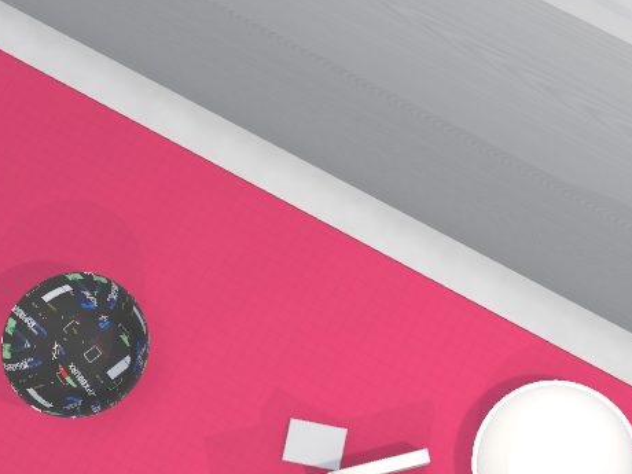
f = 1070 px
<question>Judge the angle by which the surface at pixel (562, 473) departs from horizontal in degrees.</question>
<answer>0</answer>
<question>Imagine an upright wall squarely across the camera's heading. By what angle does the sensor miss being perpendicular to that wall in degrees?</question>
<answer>15</answer>
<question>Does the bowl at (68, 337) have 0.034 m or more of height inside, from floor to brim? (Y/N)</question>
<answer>Y</answer>
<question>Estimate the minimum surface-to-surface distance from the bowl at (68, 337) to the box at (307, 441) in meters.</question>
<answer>0.146</answer>
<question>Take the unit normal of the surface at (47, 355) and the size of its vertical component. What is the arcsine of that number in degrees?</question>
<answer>33</answer>
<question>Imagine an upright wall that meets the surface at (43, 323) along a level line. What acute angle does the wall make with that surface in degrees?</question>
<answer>28</answer>
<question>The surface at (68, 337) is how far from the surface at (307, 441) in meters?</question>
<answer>0.257</answer>
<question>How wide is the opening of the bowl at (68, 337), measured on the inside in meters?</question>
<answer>0.132</answer>
